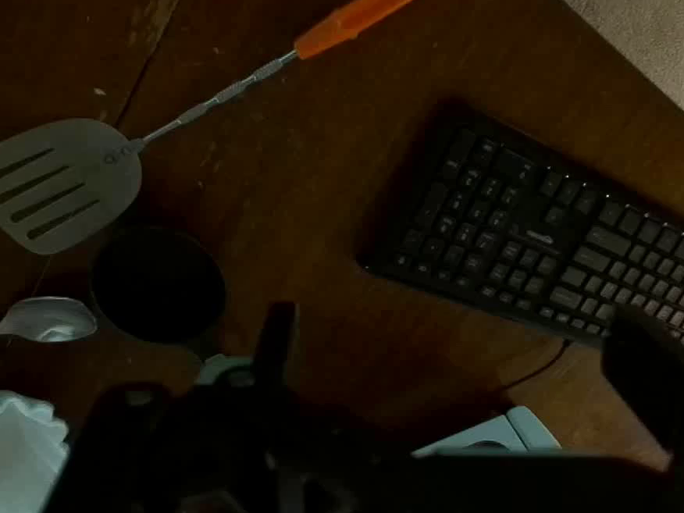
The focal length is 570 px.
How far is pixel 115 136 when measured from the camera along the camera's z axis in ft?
1.189

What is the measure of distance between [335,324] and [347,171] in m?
0.134

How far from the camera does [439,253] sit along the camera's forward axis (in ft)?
1.469

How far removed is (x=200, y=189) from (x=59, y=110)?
97 millimetres

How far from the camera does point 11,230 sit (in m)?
0.343

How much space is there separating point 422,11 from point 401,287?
210 mm

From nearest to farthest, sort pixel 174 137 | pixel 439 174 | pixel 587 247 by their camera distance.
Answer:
pixel 174 137, pixel 439 174, pixel 587 247

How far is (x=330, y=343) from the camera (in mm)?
482

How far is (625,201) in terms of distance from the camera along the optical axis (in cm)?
46.8

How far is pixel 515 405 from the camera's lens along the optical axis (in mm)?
571

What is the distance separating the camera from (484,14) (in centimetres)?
38.0

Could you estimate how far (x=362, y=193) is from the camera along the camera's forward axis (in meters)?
0.422

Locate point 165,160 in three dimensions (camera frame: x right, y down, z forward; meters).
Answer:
(-0.116, -0.063, 0.378)

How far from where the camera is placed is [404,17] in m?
0.370

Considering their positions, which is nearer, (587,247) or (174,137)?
(174,137)

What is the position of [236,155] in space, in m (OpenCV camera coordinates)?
(-0.071, -0.068, 0.388)

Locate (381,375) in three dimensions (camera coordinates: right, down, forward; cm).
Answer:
(3.5, 10.6, 51.2)

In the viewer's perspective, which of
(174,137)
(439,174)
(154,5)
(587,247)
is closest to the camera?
(154,5)

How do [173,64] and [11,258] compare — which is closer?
[173,64]

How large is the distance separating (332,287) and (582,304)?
22.9 cm

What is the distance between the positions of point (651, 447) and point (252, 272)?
0.529m

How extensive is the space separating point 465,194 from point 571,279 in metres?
0.140
